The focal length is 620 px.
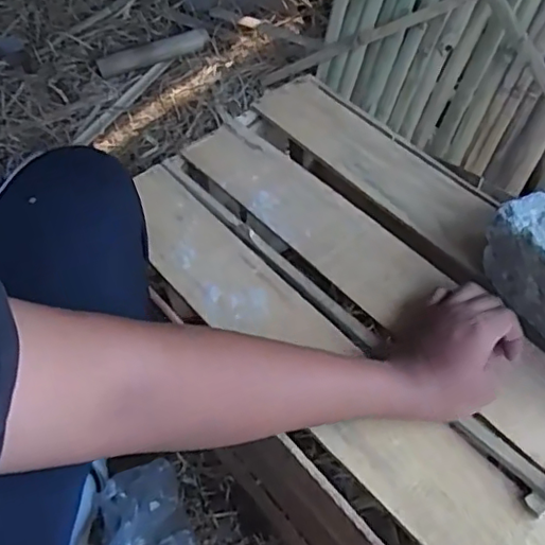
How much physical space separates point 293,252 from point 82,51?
33.40 inches

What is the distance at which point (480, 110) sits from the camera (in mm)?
1014

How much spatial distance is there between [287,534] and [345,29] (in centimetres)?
82.3

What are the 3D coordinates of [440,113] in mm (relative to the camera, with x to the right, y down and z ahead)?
(295, -280, 1066)

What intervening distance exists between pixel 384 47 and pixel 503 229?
0.589 m

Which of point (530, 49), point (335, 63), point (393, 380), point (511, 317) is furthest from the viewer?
point (335, 63)

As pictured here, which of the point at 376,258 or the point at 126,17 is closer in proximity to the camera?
the point at 376,258

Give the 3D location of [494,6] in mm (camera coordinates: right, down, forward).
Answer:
(334, -400, 895)

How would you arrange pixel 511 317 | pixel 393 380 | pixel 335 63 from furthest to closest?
pixel 335 63
pixel 511 317
pixel 393 380

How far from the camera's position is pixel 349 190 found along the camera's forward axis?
0.721 metres

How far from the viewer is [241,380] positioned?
0.418 meters

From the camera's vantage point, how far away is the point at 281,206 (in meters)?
0.705

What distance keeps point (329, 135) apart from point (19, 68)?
2.675ft

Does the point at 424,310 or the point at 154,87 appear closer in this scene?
the point at 424,310

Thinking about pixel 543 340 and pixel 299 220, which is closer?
pixel 543 340

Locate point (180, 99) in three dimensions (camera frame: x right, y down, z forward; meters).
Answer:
(-0.180, -0.342, 1.187)

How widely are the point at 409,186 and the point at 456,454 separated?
310mm

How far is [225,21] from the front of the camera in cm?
124.7

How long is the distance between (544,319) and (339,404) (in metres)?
0.228

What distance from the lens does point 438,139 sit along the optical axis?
1.082 meters

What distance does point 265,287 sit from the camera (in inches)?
25.63

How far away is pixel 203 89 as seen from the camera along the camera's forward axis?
1216mm

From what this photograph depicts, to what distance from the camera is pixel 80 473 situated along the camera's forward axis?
21.76 inches
